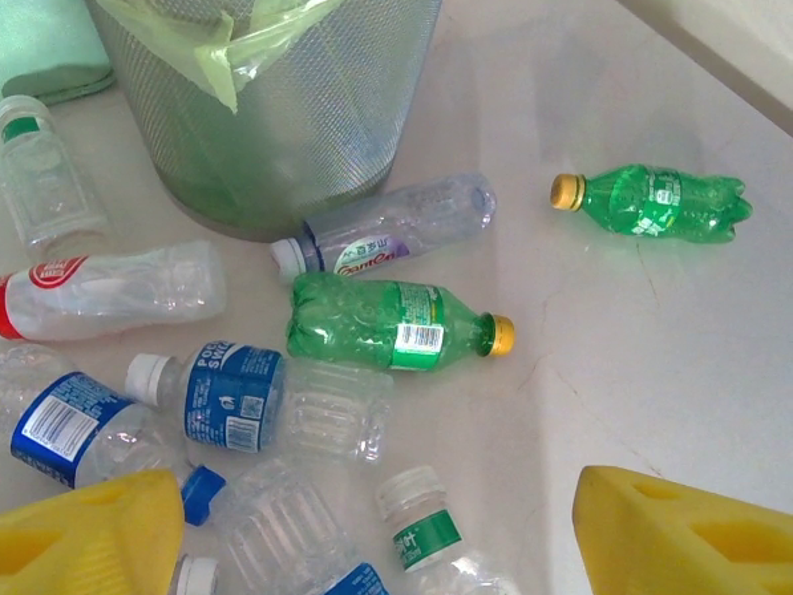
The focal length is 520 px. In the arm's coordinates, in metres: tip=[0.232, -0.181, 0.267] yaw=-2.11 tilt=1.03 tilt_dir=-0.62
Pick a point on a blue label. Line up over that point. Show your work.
Blue label: pixel (53, 433)
Where the gripper would land: (326, 584)
Gap right in the image ≈ -0.151 m
Gap up in the image ≈ 0.071 m
Image right, in the arm's axes = (cos(yaw), sin(yaw)) = (cos(-2.11), sin(-2.11)) = (-0.513, -0.858)
Image up, in the arm's axes = (-sin(yaw), cos(yaw)) = (0.858, -0.513)
Move = gap right × image right + gap up × image up = -0.151 × (-0.513, -0.858) + 0.071 × (0.858, -0.513) = (0.138, 0.093) m
Goal = tip + move = (0.232, -0.181) + (0.138, 0.093) = (0.370, -0.088) m
Distance to move = √(0.138² + 0.093²) = 0.166 m
Lined up already (within 0.02 m)? 0.166 ≥ 0.02, so no
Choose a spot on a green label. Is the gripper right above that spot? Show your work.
Green label: pixel (435, 533)
Where the gripper would land: (326, 584)
Gap right in the image ≈ 0.060 m
Gap up in the image ≈ 0.028 m
Image right, in the arm's axes = (cos(yaw), sin(yaw)) = (cos(-2.11), sin(-2.11)) = (-0.513, -0.858)
Image up, in the arm's axes = (-sin(yaw), cos(yaw)) = (0.858, -0.513)
Move = gap right × image right + gap up × image up = 0.060 × (-0.513, -0.858) + 0.028 × (0.858, -0.513) = (-0.007, -0.066) m
Goal = tip + move = (0.232, -0.181) + (-0.007, -0.066) = (0.225, -0.247) m
Distance to move = √((-0.007)² + (-0.066)²) = 0.066 m
Lined up (within 0.02 m)? 0.066 ≥ 0.02, so no
